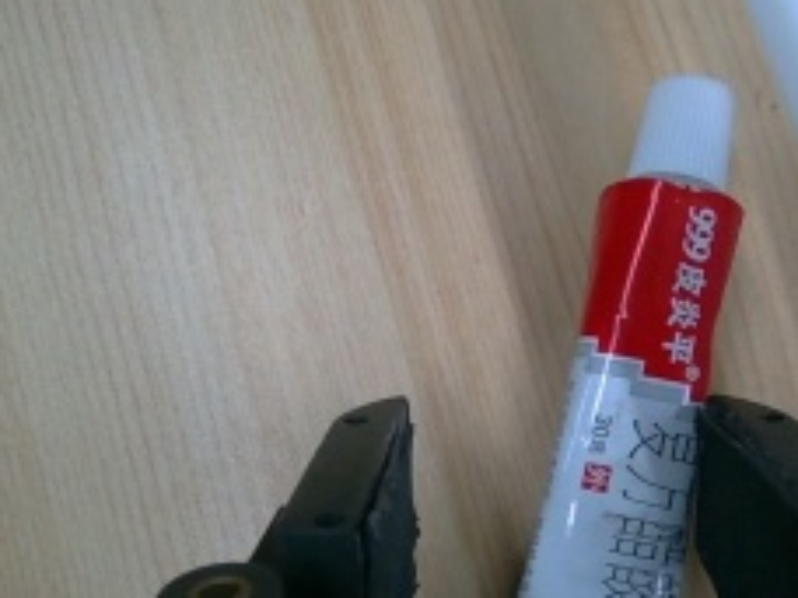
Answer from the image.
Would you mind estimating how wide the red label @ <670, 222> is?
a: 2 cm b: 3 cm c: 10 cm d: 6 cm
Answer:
a
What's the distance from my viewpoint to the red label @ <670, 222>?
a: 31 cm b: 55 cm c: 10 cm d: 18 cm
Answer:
c
